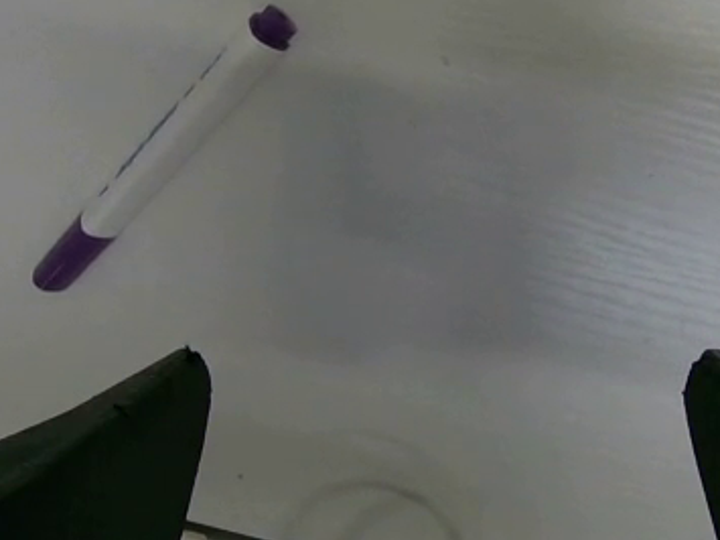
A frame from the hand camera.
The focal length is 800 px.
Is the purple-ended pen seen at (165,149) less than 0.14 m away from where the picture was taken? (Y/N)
N

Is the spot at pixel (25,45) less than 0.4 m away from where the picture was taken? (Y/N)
Y

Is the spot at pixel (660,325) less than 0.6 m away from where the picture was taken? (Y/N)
Y

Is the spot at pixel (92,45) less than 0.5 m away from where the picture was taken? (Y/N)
Y

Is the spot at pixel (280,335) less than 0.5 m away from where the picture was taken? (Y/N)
Y

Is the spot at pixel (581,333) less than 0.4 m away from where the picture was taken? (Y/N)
Y

